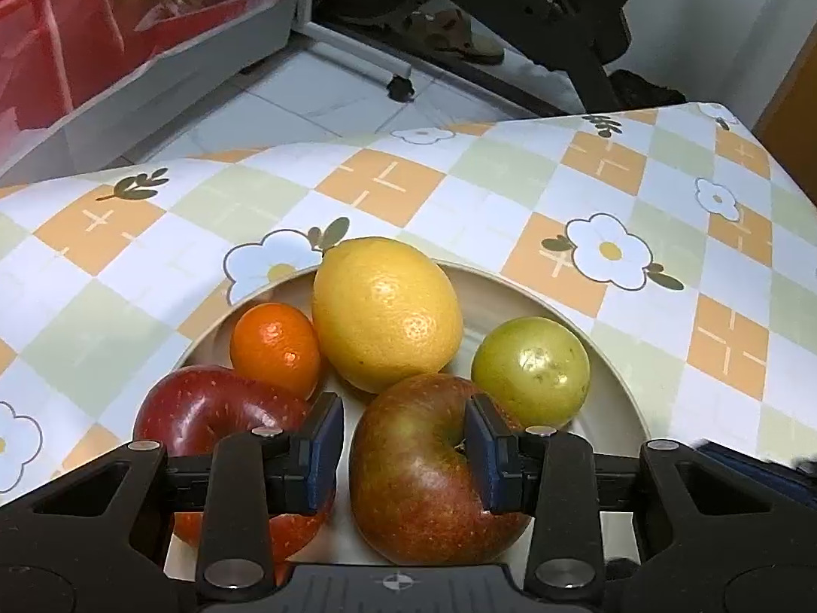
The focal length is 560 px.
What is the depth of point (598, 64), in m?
1.012
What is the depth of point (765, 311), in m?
0.297
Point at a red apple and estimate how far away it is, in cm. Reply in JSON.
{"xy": [207, 421], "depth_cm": 15.3}
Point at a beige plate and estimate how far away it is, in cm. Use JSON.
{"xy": [618, 407], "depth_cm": 22.0}
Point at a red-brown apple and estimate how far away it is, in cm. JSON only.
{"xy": [426, 480], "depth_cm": 14.0}
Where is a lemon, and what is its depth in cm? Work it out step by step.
Pixel: (384, 311)
Opposite edges: (316, 333), (450, 284)
Size in the image = √((450 − 316)² + (333 − 284)²) = 143 px
True size ≈ 5.3 cm
Depth = focal length × true size / size in the image = 560 × 5.3 / 143 = 20.8 cm
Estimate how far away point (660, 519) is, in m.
0.073
